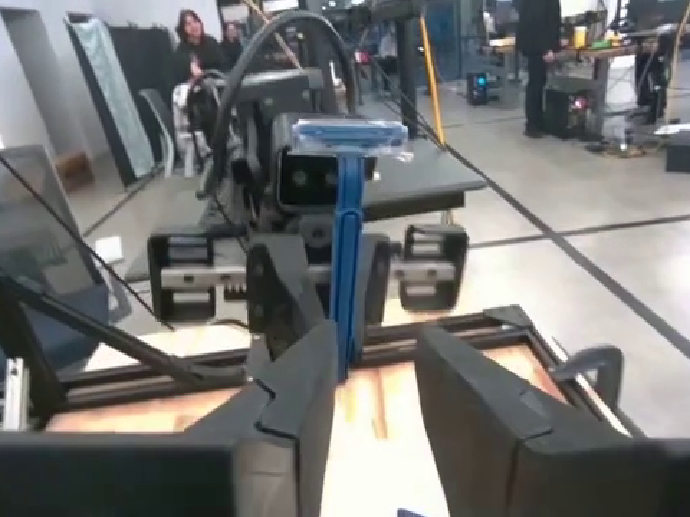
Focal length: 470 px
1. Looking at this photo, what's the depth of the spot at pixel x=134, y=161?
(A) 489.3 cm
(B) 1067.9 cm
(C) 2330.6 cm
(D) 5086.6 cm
(A)
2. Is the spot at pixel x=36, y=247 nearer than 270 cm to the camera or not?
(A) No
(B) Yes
(B)
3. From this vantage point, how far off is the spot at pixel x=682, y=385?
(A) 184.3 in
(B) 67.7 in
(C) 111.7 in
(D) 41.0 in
(B)
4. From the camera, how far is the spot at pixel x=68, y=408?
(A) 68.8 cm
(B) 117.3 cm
(A)
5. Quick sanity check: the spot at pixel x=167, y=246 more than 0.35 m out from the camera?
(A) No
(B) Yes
(A)
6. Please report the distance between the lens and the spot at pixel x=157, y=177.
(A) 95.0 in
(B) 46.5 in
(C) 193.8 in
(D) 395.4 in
(C)
